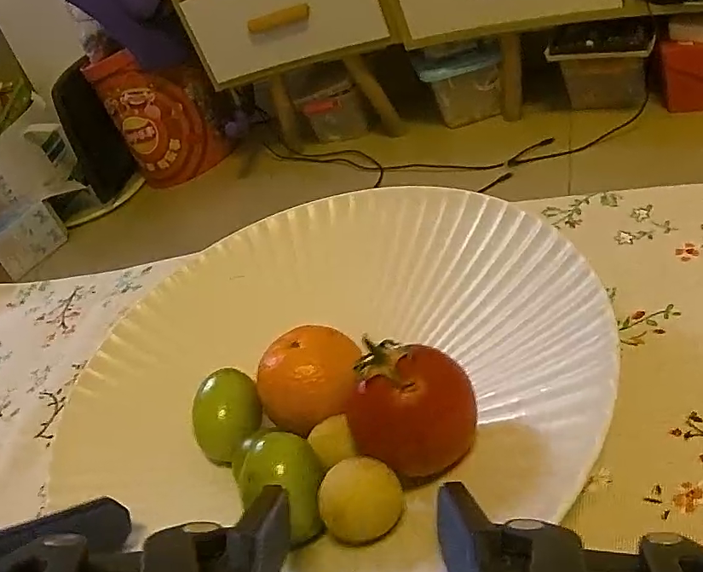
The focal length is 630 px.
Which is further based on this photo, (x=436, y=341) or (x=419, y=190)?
(x=419, y=190)

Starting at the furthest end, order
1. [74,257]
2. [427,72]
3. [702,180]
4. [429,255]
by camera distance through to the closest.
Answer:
[74,257] → [427,72] → [702,180] → [429,255]

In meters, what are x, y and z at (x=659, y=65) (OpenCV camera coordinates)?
(0.506, -0.380, 0.929)

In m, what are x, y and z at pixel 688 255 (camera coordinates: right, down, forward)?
(0.140, -0.016, 0.239)

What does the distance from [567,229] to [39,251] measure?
4.521ft

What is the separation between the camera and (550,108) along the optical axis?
1071 mm

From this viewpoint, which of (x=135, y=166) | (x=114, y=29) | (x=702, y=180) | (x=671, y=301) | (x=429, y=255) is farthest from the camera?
(x=135, y=166)

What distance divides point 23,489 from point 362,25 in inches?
36.69

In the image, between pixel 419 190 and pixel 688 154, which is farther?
pixel 688 154

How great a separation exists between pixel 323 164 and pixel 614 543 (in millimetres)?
1077

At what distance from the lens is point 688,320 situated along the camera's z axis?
0.215 m

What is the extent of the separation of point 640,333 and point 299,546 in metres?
0.144

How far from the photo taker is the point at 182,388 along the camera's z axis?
0.256 meters

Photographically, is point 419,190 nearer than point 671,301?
No

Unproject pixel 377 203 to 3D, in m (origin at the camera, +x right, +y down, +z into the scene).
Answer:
(0.011, -0.037, 0.280)

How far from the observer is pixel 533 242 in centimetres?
22.6

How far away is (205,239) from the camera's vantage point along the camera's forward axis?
1145mm

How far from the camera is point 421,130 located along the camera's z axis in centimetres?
115.6

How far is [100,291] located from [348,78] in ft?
2.772

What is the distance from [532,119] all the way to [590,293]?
0.945 m

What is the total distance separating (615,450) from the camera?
187mm

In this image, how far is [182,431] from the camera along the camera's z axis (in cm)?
24.2

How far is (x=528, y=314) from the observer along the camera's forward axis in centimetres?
21.2
